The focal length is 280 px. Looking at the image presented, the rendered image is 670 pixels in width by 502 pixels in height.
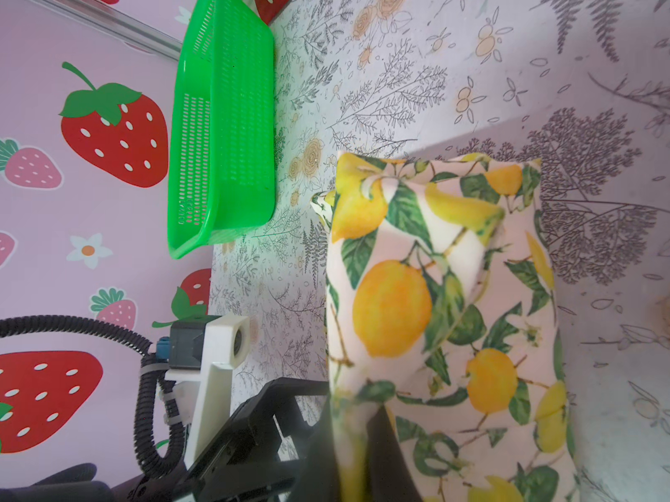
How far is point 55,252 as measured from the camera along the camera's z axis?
1.821 ft

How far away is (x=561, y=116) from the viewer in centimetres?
15.0

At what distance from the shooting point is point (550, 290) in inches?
5.47

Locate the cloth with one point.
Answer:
(436, 283)

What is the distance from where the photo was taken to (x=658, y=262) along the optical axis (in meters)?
0.118

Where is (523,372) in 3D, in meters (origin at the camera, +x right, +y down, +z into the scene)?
(0.092, 0.055, 0.132)

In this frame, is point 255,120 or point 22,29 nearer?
point 255,120

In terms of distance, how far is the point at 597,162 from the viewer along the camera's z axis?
5.37 inches

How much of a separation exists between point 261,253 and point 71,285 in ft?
1.323

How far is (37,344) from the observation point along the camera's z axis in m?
0.550

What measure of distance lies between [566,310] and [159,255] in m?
0.720

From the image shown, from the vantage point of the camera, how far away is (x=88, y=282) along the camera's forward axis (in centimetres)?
58.6

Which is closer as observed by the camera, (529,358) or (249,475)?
(529,358)

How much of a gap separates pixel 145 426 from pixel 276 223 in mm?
267

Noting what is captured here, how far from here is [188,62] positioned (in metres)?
0.551

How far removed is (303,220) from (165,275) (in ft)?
1.513

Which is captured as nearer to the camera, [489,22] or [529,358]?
[529,358]

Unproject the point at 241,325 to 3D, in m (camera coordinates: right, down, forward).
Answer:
(-0.067, 0.050, 0.211)
